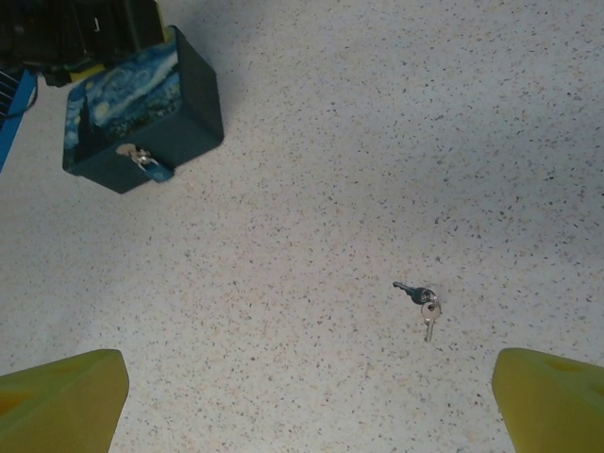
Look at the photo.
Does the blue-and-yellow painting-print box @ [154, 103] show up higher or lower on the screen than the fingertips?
higher
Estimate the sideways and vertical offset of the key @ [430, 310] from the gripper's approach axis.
0.095 meters to the right; 0.107 meters down
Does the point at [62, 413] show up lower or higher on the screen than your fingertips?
lower
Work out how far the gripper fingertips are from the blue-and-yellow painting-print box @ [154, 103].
0.368 meters
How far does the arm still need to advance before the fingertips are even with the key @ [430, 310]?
0.157 meters
